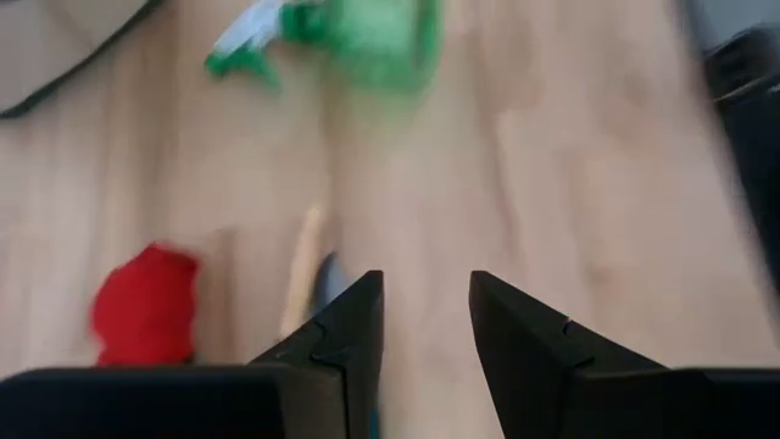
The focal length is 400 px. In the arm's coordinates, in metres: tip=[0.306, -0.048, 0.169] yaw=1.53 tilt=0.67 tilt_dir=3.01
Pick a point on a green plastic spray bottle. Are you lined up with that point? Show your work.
Green plastic spray bottle: at (378, 35)
Spot straight below the gripper: (391, 327)
Error right in the picture: about -0.014 m
Error up in the picture: about 0.186 m
Picture right, in the arm's axes = (cos(yaw), sin(yaw)) = (cos(1.53), sin(1.53)) = (0.041, 0.999)
Picture up, in the arm's axes = (-sin(yaw), cos(yaw)) = (-0.999, 0.041)
Move = error right * picture right + error up * picture up = -0.014 * (0.041, 0.999) + 0.186 * (-0.999, 0.041) = (-0.186, -0.006) m
Target = tip + move = (0.306, -0.048) + (-0.186, -0.006) = (0.120, -0.054) m
Distance to move = sqrt((-0.186)^2 + (-0.006)^2) = 0.186 m
Lined up (within 0.02 m)? 0.186 >= 0.02, so no
